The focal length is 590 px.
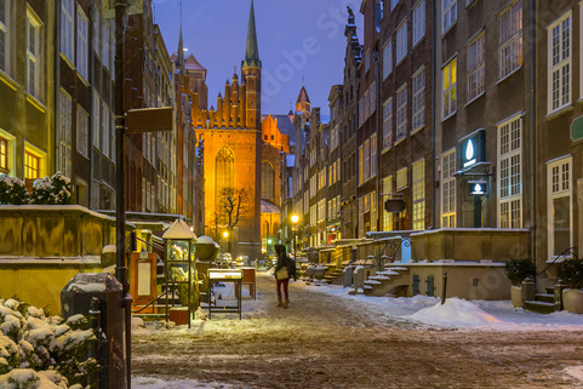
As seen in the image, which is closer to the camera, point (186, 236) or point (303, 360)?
point (303, 360)

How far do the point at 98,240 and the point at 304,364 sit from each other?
5093 millimetres

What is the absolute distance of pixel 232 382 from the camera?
673cm

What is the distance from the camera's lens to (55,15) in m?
16.7

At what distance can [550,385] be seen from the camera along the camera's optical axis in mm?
6766

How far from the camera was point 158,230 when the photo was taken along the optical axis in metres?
28.7

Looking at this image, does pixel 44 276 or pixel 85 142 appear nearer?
pixel 44 276

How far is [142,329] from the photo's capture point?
1179cm

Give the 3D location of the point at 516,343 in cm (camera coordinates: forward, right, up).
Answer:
(1007, 368, -249)

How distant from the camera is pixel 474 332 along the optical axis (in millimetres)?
11608

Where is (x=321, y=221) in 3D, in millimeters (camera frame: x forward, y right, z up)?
(53822, 2557, -2509)

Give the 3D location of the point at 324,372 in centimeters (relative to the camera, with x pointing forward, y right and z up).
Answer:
(747, 40, -227)

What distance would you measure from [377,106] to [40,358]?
3341 centimetres

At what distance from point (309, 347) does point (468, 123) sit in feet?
50.8

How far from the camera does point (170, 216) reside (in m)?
21.5

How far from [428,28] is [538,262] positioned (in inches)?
531

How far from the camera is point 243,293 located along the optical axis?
2388 cm

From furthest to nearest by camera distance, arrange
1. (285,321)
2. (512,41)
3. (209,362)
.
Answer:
1. (512,41)
2. (285,321)
3. (209,362)

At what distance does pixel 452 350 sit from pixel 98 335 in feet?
21.5

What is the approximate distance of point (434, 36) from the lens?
26809 millimetres

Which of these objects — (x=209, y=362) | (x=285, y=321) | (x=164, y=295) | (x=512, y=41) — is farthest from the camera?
(x=512, y=41)

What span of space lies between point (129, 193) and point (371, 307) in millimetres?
16337

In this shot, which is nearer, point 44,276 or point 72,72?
point 44,276
